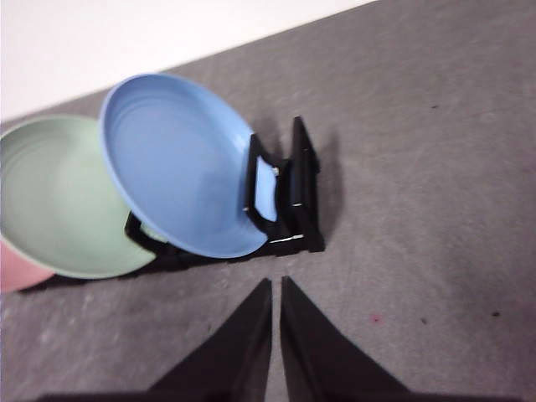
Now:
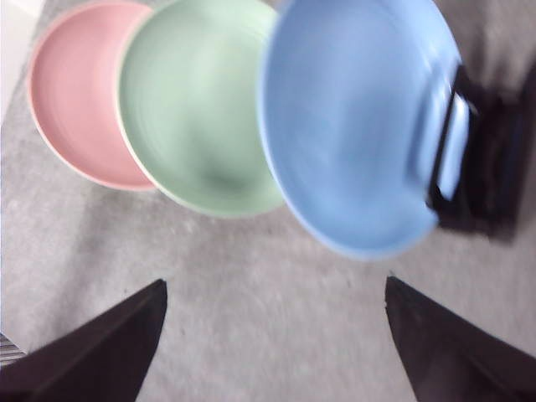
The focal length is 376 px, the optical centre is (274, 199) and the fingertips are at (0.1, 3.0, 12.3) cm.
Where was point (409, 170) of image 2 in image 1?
[240, 211]
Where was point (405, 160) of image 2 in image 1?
[236, 206]
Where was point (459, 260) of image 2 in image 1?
[292, 273]
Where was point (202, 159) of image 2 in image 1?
[77, 246]
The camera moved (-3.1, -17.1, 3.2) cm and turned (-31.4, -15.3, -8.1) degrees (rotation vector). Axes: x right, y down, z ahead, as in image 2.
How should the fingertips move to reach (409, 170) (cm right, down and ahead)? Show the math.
In image 1: (240, 211)
Lens distortion: small
With the camera's turn undone = (240, 211) rotated by (31.4, 15.3, 8.1) degrees = (361, -14)
Parallax in y = -14 − 170 = -184 px
Pixels from centre = -14 − 199 = -213 px
Depth = (focal length × move down − pixels from centre × move ahead) ÷ parallax = (376 × (-17.1) − (-213) × 3.2) ÷ (-184) = (-6429.6 − (-681.6)) ÷ (-184) = -5748 ÷ (-184) = 31.2 cm
Right of the camera = (x − centre x) × depth ÷ focal length = (409 − 274) × 31.2 ÷ 376 = 11.2 cm
Down from the camera = (y − centre y) × depth ÷ focal length = (170 − 199) × 31.2 ÷ 376 = -2.4 cm
Offset = (right, down, depth) − fingertips = (11.2, -2.4, 31.2) − (0.1, 3.0, 12.3) = (11.1, -5.4, 18.9) cm
Is that point where the fingertips would close? no
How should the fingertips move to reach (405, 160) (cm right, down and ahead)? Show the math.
In image 1: (236, 206)
Lens distortion: small
With the camera's turn undone = (236, 206) rotated by (31.4, 15.3, 8.1) degrees = (358, -22)
Parallax in y = -22 − 160 = -182 px
Pixels from centre = -22 − 199 = -221 px
Depth = (focal length × move down − pixels from centre × move ahead) ÷ parallax = (376 × (-17.1) − (-221) × 3.2) ÷ (-182) = (-6429.6 − (-707.2)) ÷ (-182) = -5722.4 ÷ (-182) = 31.4 cm
Right of the camera = (x − centre x) × depth ÷ focal length = (405 − 274) × 31.4 ÷ 376 = 10.9 cm
Down from the camera = (y − centre y) × depth ÷ focal length = (160 − 199) × 31.4 ÷ 376 = -3.3 cm
Offset = (right, down, depth) − fingertips = (10.9, -3.3, 31.4) − (0.1, 3.0, 12.3) = (10.8, -6.3, 19.1) cm
Is that point where the fingertips would close? no
